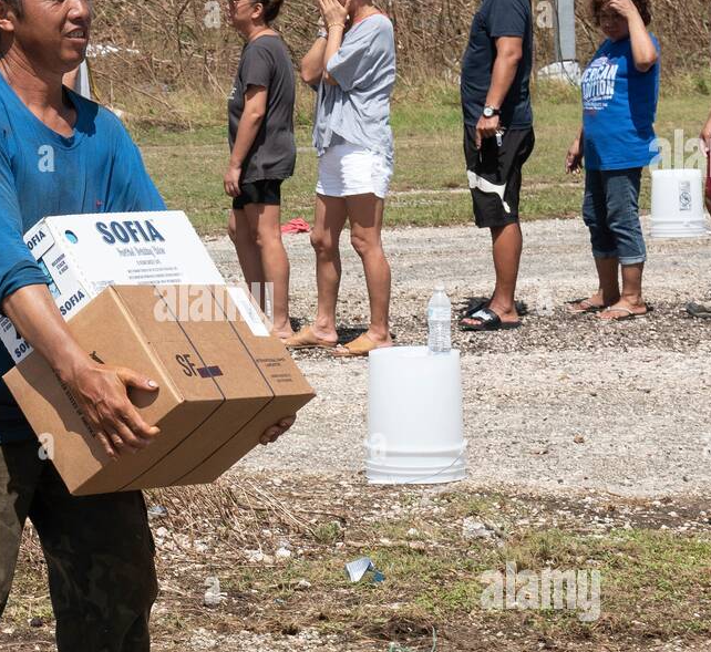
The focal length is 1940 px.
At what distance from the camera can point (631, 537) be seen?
6.87 m

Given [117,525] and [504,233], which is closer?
[117,525]

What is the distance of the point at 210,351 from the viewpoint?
394cm

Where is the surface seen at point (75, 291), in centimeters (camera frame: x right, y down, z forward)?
(-57, -7, 392)

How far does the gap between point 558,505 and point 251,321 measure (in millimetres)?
3411

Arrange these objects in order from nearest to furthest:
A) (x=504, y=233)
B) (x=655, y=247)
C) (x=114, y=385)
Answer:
(x=114, y=385) < (x=504, y=233) < (x=655, y=247)

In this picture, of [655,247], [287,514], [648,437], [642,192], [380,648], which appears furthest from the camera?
[642,192]

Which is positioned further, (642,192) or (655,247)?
(642,192)

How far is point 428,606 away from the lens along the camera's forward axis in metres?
6.03

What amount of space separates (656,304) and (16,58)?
8427 millimetres

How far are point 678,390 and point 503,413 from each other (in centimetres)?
99

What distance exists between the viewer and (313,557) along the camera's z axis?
21.7 ft

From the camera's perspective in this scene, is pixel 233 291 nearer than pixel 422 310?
Yes

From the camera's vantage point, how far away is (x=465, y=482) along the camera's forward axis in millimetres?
7712

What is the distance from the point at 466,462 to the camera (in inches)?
316

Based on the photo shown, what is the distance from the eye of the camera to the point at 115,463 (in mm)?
3841

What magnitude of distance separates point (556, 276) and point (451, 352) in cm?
585

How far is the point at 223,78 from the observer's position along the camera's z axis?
29056 mm

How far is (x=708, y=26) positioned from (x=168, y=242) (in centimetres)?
3005

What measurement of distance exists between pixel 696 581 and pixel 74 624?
2794 mm

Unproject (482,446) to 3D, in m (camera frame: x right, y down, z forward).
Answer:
(0.54, 0.52, 8.33)

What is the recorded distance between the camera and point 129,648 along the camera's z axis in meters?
4.19

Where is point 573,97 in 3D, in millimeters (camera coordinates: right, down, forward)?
(3210, -3375, 29070)
